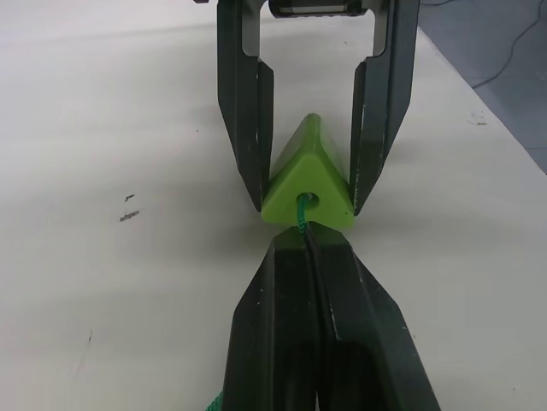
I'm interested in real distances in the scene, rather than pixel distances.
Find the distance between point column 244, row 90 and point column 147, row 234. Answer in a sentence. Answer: The straight-line distance between point column 244, row 90 and point column 147, row 234 is 2.4 inches.
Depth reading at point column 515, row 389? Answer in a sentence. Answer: The distance between the lens and point column 515, row 389 is 3.4 inches.
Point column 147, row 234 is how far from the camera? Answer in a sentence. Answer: Along the camera's viewing axis, point column 147, row 234 is 4.8 inches out.
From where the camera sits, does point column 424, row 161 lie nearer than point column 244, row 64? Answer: no
